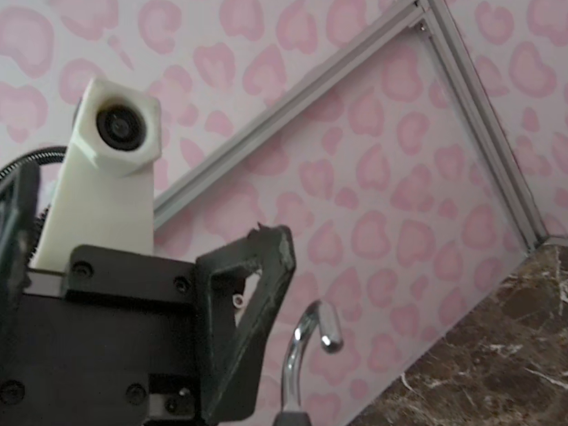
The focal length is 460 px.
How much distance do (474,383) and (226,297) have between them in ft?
1.623

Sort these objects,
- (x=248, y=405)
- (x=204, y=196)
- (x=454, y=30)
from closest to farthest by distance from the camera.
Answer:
(x=248, y=405)
(x=204, y=196)
(x=454, y=30)

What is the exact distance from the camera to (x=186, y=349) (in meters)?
0.190

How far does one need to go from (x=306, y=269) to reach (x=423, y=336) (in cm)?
23.6

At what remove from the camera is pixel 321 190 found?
2.284 ft

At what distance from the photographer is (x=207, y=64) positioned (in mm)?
646

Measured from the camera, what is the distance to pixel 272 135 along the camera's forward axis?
26.50 inches

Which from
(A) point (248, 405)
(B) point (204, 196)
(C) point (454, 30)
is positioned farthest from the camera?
(C) point (454, 30)

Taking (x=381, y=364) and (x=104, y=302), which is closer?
(x=104, y=302)

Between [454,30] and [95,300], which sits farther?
[454,30]

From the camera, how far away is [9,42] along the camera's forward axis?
58.4 cm

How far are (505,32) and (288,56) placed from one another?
0.928ft

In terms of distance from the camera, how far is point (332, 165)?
0.699m

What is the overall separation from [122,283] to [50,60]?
0.506m

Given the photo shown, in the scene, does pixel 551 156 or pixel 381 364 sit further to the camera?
pixel 381 364

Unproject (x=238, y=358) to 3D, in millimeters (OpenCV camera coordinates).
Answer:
(-16, 48, 156)

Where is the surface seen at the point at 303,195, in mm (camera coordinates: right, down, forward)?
(29, -20, 689)

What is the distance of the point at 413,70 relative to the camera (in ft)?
2.370

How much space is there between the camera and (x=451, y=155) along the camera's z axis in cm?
74.9

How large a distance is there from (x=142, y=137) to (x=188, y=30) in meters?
0.459

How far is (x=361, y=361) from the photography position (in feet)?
2.385

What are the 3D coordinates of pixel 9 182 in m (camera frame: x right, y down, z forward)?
(-0.069, -0.006, 0.120)

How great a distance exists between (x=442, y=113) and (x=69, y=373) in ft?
2.268
